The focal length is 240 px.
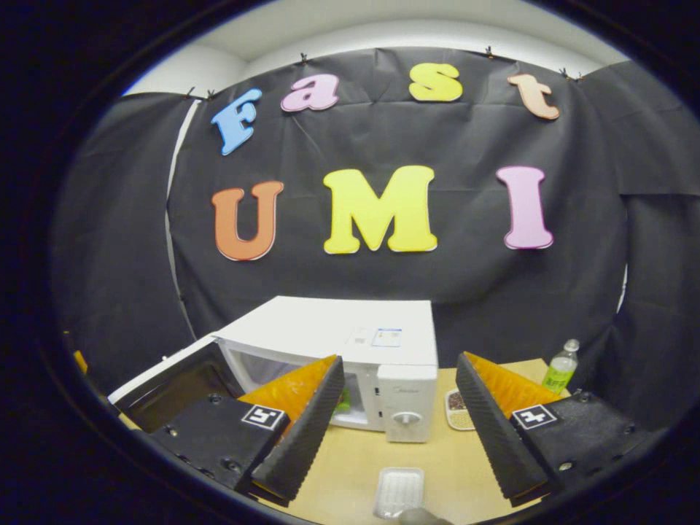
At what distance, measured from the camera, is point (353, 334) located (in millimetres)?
407

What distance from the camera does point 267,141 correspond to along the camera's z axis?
75.0cm

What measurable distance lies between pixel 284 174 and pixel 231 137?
0.42 metres

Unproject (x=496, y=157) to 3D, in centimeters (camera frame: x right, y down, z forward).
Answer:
(45.7, -40.1, 58.0)

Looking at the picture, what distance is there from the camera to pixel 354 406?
1.401 ft

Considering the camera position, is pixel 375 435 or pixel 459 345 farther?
pixel 459 345

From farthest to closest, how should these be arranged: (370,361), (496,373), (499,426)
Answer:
1. (370,361)
2. (496,373)
3. (499,426)

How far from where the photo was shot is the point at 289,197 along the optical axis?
75.6 centimetres

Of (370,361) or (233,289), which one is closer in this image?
(370,361)

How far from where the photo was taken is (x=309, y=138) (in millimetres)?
712

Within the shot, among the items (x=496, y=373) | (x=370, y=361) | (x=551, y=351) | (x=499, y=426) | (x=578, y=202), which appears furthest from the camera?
(x=551, y=351)

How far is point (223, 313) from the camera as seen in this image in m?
0.91

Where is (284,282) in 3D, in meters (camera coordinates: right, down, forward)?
(-0.233, 0.078, 0.800)

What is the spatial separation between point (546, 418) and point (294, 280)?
2.600 feet

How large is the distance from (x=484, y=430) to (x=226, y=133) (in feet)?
4.04

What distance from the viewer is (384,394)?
0.28m

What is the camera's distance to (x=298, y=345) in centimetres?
37.0

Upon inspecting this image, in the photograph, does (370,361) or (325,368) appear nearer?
(325,368)

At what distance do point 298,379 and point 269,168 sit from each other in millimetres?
840

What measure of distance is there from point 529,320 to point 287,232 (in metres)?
0.90

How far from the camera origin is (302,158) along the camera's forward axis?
2.397 ft

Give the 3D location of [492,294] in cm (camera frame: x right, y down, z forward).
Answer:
(44.7, 11.7, 63.1)

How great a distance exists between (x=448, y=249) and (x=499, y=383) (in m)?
0.63
